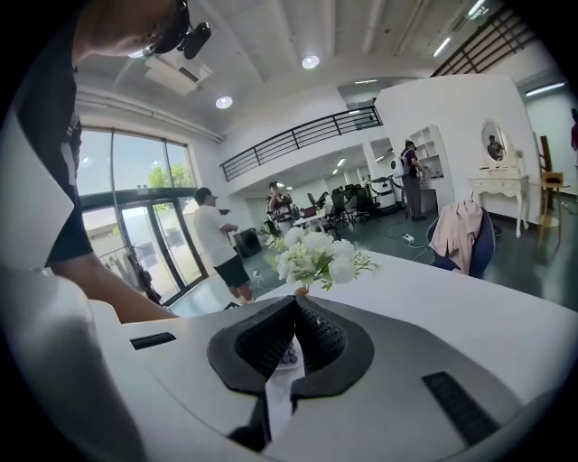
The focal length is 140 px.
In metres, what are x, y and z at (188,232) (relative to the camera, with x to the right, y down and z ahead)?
(-2.884, 0.036, 3.207)

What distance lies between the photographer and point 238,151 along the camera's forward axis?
450.6 cm

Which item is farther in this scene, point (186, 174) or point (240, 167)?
point (240, 167)

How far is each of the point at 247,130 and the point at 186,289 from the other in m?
5.50

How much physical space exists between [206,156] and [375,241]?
575.3cm

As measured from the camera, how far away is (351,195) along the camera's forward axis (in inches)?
147.78

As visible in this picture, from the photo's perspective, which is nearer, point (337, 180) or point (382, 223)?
point (382, 223)

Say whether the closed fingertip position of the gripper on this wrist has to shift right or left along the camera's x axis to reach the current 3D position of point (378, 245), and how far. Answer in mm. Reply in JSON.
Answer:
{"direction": "right", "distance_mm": 1452}

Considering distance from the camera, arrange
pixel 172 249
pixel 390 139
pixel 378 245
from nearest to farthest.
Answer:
1. pixel 378 245
2. pixel 172 249
3. pixel 390 139

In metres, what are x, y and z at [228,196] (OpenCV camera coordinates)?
(-2.484, -1.343, 4.887)

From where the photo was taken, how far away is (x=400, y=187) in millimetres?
3180

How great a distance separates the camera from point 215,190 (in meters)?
4.28

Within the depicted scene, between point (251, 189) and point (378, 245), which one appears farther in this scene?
point (251, 189)

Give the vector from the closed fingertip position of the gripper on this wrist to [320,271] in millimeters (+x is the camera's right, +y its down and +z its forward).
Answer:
(54, 18, 127)

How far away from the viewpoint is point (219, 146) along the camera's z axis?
4.55m

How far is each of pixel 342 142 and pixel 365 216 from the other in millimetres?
2527

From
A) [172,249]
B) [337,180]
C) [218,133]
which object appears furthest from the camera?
[337,180]

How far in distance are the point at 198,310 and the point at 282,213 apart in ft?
7.93

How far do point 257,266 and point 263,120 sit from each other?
4951mm

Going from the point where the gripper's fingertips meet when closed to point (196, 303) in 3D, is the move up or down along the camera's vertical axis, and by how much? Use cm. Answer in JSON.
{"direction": "down", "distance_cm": 136.9}

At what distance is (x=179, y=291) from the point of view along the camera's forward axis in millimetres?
2576

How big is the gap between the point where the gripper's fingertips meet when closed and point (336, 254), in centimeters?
13.9

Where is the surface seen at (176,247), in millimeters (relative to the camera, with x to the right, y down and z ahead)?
(-2944, 420, 2812)

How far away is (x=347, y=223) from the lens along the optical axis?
4.05 meters

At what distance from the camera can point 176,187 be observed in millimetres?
3148

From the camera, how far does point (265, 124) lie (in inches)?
161.85

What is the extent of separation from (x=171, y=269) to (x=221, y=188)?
10.676ft
